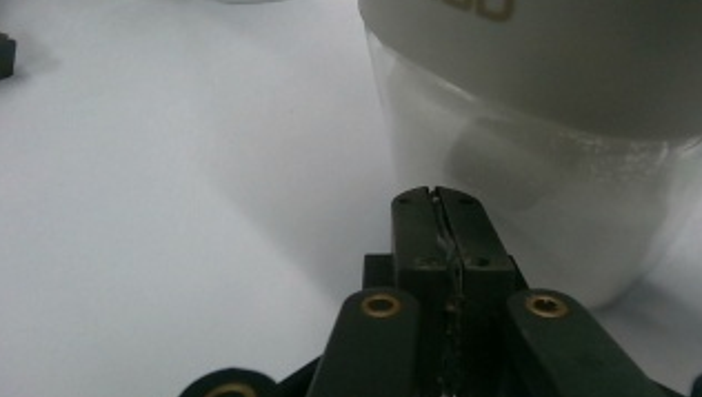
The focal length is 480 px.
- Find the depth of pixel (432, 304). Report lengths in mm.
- About 80 millimetres.
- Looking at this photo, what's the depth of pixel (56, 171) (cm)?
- About 18.6 centimetres.
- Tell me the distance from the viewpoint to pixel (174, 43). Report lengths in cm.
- About 22.0 centimetres.
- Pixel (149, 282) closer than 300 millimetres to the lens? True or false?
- True.
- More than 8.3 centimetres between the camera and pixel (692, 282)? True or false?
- True.
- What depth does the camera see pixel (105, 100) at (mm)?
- About 206 millimetres.
